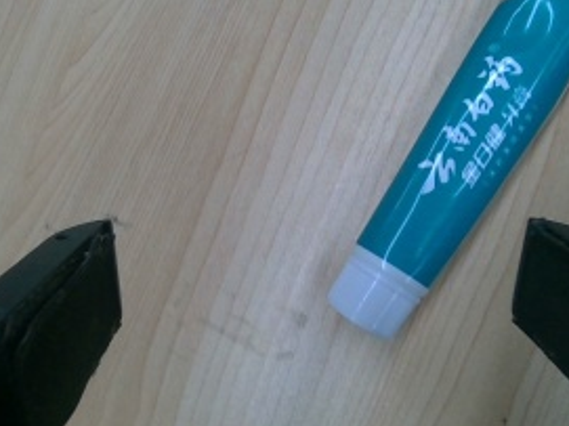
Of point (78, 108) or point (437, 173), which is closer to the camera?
point (437, 173)

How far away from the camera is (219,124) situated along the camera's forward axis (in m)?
0.207

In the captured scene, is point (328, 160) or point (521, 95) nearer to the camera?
point (521, 95)

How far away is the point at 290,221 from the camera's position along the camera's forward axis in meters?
0.193

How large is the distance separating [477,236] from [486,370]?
4.9 cm

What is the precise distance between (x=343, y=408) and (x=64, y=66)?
0.712ft

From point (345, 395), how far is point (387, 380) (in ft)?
0.058

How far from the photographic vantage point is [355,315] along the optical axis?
0.153 m

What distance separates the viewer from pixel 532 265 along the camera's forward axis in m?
0.092

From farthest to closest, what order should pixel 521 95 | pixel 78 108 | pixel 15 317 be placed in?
1. pixel 78 108
2. pixel 521 95
3. pixel 15 317

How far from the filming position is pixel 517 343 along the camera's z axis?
16.4cm

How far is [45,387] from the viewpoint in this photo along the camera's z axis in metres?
0.065

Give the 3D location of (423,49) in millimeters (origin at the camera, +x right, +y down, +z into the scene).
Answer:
(55, -66, 185)

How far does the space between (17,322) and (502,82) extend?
154 mm

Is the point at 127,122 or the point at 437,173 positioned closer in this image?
the point at 437,173

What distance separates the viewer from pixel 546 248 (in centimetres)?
8.7

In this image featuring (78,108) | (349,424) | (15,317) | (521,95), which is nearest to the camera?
(15,317)

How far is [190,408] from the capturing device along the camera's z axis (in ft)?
0.651

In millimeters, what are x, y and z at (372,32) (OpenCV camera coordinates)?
(37, -75, 191)

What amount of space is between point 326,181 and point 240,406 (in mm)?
101

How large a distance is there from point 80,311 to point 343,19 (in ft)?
0.547

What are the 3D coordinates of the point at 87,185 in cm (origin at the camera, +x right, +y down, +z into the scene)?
(-9.9, -1.4, 22.6)

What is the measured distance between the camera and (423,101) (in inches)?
7.19
